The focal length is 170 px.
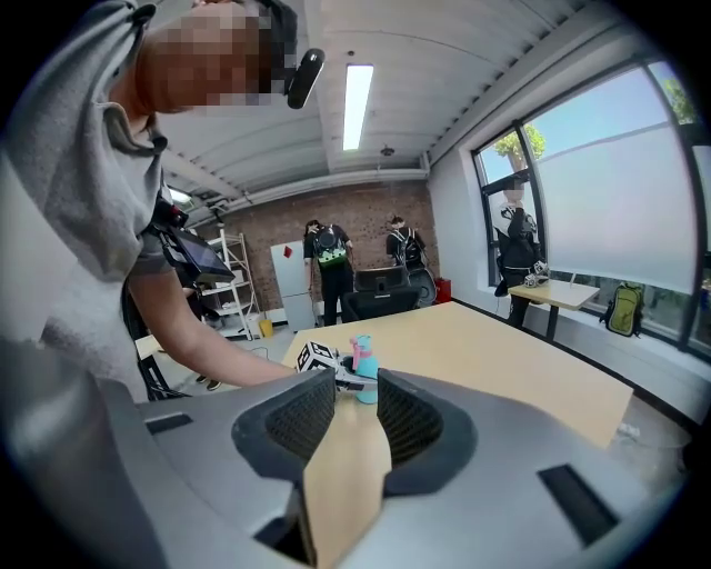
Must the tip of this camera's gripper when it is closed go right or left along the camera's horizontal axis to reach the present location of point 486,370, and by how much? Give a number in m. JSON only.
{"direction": "right", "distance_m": 0.437}

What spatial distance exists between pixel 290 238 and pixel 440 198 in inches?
118.16

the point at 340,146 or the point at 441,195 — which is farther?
the point at 441,195

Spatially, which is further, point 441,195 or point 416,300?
point 441,195

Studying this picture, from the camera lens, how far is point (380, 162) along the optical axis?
2.814 metres

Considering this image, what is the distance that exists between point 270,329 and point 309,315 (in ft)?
2.715

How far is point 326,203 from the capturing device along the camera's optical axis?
2.996m

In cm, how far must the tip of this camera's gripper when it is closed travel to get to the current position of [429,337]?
72.1

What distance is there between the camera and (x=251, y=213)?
9.462 ft

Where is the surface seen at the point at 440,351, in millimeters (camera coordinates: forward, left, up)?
(596, -339, -247)

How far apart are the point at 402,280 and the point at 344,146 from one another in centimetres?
188.0

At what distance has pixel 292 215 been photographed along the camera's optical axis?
298.2cm

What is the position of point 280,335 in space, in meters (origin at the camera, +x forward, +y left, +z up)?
(2.794, 1.303, -0.822)

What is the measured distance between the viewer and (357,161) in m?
2.699

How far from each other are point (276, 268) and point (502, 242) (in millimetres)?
2946

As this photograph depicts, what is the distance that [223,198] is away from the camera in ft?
7.951

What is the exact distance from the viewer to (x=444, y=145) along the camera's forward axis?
2.036m

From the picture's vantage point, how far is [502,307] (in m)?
1.930

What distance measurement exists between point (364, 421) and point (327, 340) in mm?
502

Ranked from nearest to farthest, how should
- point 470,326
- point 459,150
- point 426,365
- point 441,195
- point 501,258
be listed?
point 426,365, point 470,326, point 501,258, point 459,150, point 441,195

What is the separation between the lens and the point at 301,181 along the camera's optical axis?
2.504 m

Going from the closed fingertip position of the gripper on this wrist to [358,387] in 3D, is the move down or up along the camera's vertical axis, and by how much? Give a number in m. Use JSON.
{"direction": "down", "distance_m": 0.170}

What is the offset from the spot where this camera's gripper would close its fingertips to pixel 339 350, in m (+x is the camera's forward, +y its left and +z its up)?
(0.634, 0.060, -0.230)

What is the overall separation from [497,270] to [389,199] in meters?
2.329

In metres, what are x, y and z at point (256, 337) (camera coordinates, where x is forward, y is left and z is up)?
(2.733, 1.768, -0.877)

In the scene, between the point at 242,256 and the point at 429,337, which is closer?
the point at 429,337

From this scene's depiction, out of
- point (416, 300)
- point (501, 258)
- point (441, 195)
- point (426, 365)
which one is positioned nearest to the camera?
point (426, 365)
